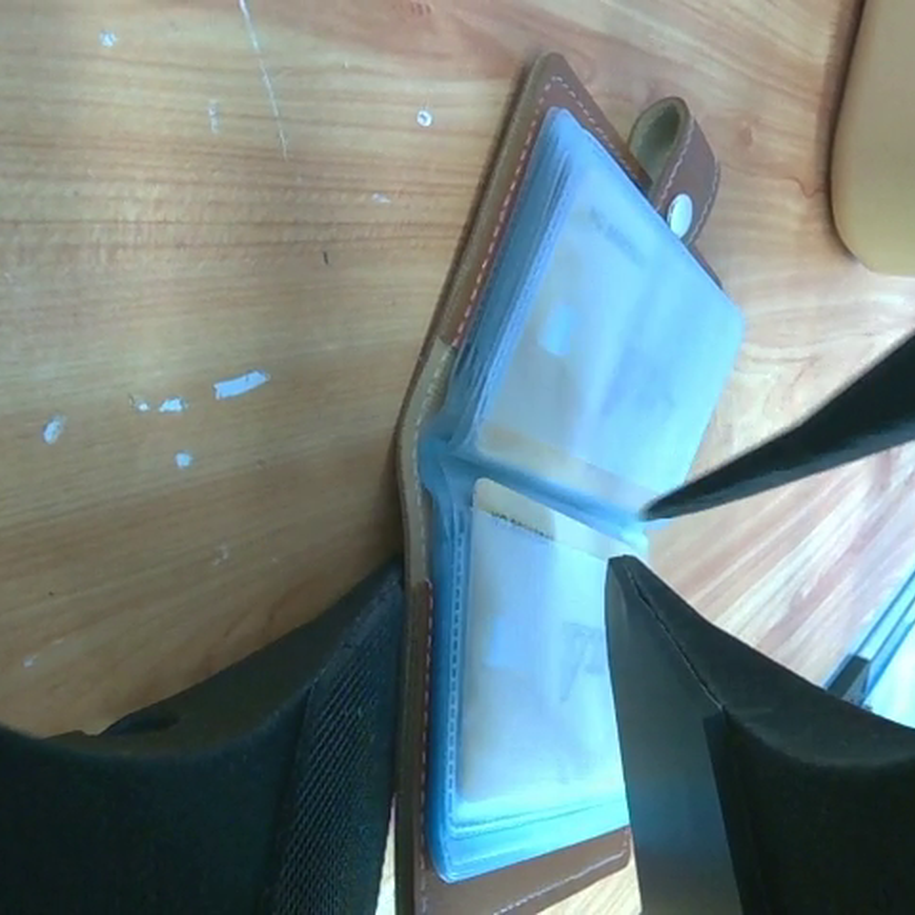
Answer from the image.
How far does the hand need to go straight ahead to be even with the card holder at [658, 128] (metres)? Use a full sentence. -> To be level with the card holder at [658, 128], the gripper must still advance 0.097 m.
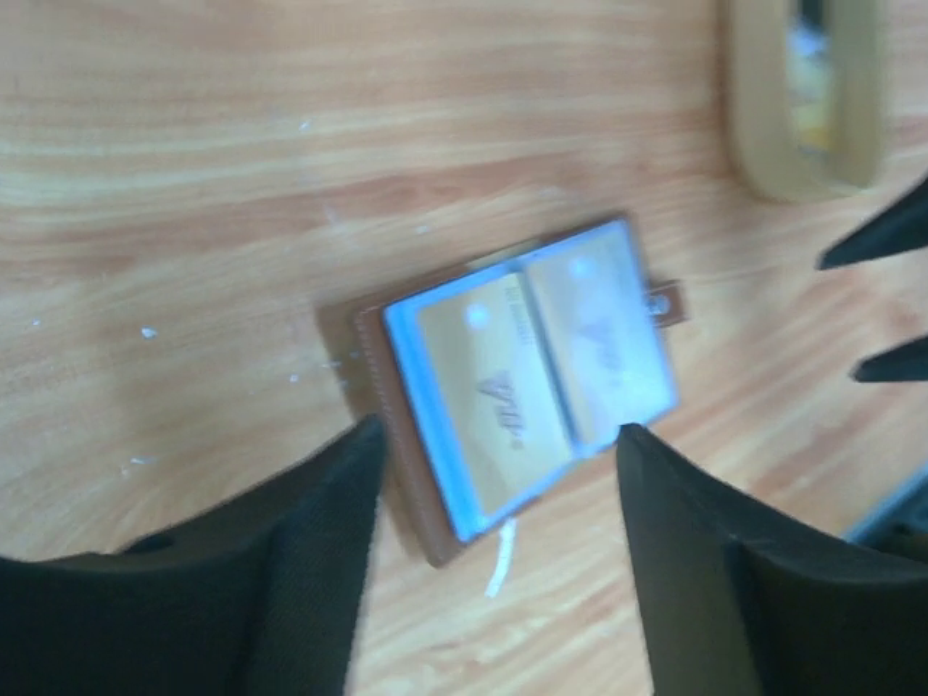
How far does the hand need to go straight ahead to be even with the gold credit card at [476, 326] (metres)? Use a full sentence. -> To be level with the gold credit card at [476, 326], the gripper must still advance 0.083 m.
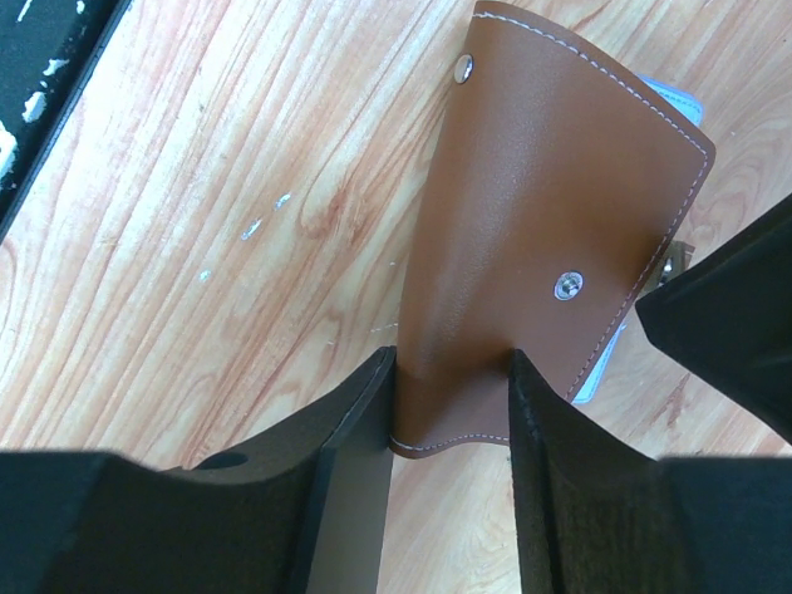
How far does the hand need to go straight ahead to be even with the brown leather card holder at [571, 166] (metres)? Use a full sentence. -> To be level with the brown leather card holder at [571, 166], the gripper must still advance 0.027 m.
